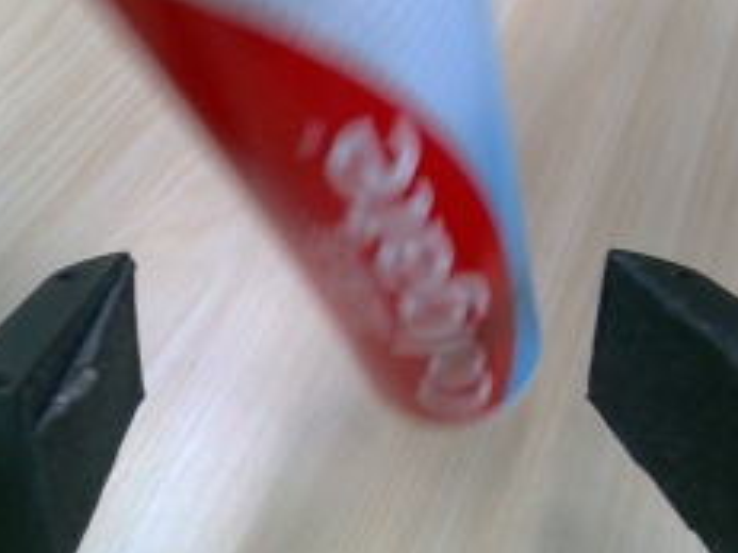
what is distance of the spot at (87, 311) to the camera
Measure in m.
0.082 meters.
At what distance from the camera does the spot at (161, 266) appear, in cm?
20.2 centimeters.
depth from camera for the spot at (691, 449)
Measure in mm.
87 millimeters.
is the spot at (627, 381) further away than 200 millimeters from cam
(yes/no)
No.
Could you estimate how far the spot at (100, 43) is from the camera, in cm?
24.4 centimeters.
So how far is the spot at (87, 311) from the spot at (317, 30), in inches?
1.7 inches.
